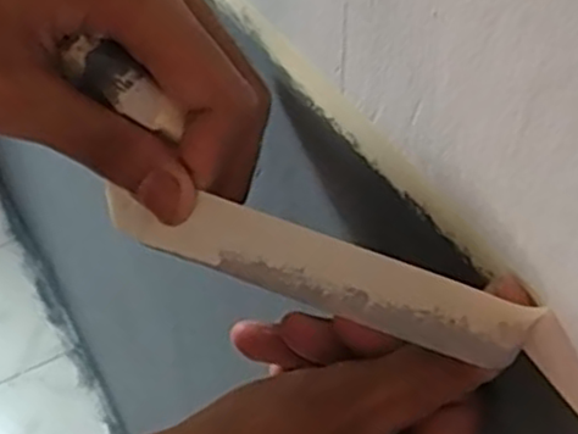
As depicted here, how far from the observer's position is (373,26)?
232 mm

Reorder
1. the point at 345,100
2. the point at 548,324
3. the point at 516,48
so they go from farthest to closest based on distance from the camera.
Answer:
the point at 345,100
the point at 548,324
the point at 516,48

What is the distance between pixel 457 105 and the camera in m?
0.209

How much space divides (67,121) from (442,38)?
0.368 ft

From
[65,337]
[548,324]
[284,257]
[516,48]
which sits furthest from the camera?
[65,337]

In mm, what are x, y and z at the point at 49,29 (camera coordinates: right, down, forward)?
(-69, -54, 225)

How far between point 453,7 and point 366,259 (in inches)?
2.85

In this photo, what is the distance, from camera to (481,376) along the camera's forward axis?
22.2 centimetres

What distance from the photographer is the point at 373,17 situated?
23.0 centimetres

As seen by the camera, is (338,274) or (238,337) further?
(238,337)

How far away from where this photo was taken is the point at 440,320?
0.219 metres

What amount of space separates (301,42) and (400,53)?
0.181ft

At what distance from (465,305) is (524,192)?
3.6cm

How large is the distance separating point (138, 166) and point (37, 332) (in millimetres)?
1294

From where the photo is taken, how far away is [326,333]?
254mm

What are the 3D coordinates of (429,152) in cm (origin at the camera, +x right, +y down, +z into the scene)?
(4.1, -1.9, 22.9)

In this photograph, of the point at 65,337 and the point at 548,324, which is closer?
the point at 548,324

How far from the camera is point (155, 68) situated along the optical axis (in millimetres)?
230

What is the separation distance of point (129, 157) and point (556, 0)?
0.130 meters

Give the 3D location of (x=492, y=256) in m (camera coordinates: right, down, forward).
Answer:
(0.057, 0.011, 0.220)

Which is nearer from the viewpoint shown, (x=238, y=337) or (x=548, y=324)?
(x=548, y=324)

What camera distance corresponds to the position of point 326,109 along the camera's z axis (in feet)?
0.898

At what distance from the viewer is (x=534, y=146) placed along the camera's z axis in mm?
189
